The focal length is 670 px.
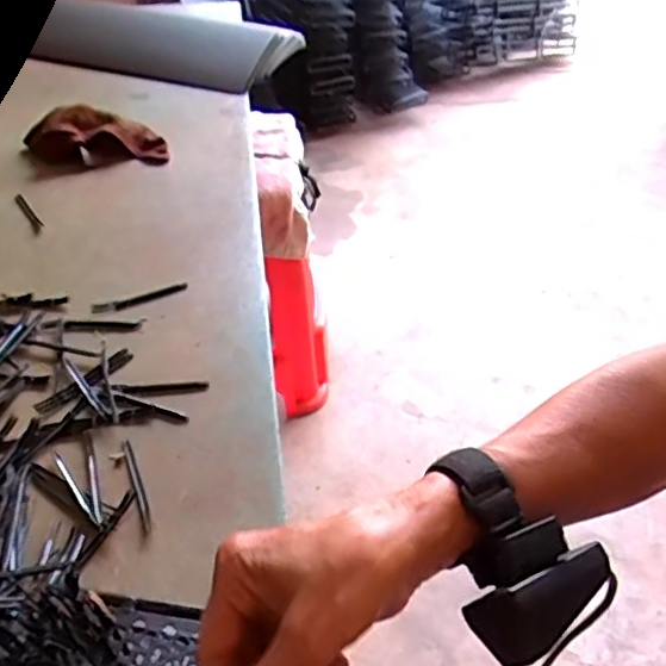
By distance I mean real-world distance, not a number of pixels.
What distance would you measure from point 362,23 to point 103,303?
1321 millimetres

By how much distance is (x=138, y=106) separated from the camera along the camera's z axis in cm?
94.8

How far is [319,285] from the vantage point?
1528 millimetres

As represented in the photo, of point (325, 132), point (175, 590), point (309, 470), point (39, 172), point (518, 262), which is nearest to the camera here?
point (175, 590)

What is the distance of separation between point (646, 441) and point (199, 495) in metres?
0.322

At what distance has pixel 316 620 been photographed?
10.66 inches

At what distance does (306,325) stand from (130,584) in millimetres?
767

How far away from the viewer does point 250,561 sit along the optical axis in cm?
29.0

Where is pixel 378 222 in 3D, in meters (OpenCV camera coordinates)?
(0.116, -0.283, 1.716)

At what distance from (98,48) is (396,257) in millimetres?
782

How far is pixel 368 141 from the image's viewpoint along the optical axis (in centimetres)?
195.7

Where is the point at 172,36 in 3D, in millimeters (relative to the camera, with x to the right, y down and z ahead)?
(-264, -488, 1105)

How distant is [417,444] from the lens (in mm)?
1254

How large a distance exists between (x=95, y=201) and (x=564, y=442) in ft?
2.124

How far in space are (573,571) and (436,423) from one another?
1.007 m

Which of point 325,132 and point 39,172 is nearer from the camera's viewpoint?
point 39,172

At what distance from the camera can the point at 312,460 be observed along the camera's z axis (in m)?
1.225

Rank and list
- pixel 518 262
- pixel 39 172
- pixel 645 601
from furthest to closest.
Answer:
pixel 518 262, pixel 645 601, pixel 39 172

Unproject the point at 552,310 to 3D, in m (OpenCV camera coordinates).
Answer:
(0.482, -0.050, 1.478)

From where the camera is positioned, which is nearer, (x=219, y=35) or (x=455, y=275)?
(x=219, y=35)

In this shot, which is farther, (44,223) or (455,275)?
(455,275)

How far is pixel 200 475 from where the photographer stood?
529 millimetres

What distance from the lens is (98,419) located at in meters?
0.561
